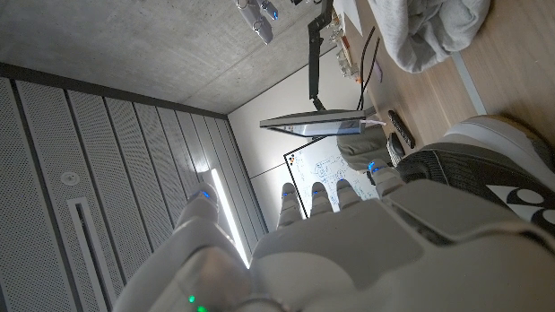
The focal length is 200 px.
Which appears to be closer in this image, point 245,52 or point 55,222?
point 55,222

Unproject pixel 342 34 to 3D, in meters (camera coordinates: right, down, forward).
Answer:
(0.444, -0.752, 1.370)

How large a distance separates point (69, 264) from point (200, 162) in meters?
1.172

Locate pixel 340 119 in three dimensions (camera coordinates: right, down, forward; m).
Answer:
(0.205, -0.108, 0.649)

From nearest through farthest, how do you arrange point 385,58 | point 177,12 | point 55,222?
point 385,58, point 55,222, point 177,12

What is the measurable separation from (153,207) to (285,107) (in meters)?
1.732

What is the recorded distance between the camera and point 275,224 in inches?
101.15

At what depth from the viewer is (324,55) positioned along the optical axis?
7.577 ft

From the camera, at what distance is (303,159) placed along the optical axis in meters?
2.193

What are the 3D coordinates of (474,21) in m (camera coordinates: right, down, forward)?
(0.187, -0.117, 0.192)

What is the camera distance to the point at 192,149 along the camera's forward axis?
2009mm

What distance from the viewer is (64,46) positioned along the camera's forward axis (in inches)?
43.67

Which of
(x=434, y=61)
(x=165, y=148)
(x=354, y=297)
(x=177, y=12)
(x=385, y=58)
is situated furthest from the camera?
(x=165, y=148)

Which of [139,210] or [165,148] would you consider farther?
[165,148]

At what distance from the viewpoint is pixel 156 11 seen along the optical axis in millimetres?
1135

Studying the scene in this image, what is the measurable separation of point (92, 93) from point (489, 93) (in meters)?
1.934

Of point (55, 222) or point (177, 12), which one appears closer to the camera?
point (55, 222)

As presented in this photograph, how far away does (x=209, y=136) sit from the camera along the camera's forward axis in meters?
2.306

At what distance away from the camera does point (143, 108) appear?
1.699 meters

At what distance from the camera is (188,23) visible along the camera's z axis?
1.287 metres

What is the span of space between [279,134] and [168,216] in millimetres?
1505

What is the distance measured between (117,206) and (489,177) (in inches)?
64.38

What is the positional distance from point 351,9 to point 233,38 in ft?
3.175
